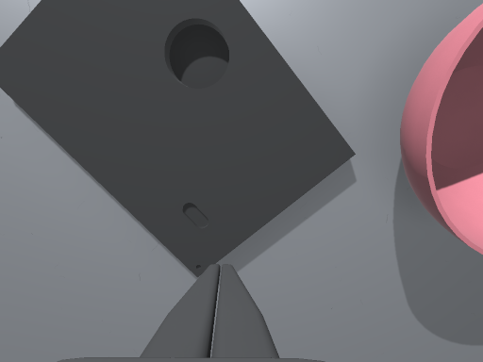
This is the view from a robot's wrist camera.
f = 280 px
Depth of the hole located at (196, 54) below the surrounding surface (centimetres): 1.4
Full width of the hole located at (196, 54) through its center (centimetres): 4.5
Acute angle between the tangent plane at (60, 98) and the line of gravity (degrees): 90
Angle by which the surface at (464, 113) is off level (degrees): 0
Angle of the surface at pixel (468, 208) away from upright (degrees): 35
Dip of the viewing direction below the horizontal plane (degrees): 75
